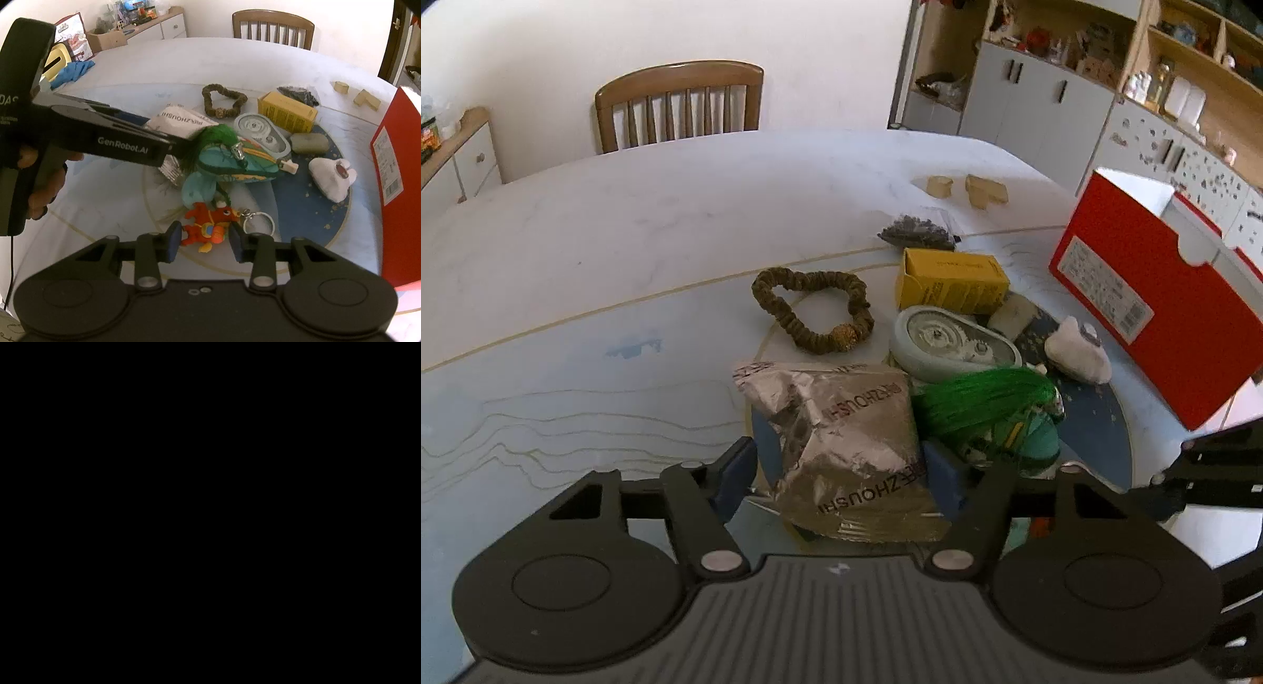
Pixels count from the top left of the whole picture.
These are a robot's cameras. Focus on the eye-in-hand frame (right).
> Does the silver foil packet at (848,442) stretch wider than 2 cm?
yes
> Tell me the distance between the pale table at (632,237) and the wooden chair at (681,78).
82.2 cm
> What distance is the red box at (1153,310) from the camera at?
23.5 cm
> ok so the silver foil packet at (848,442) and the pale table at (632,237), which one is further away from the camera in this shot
the pale table
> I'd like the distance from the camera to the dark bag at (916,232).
28.3 cm
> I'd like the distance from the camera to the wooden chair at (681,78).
77.3 cm
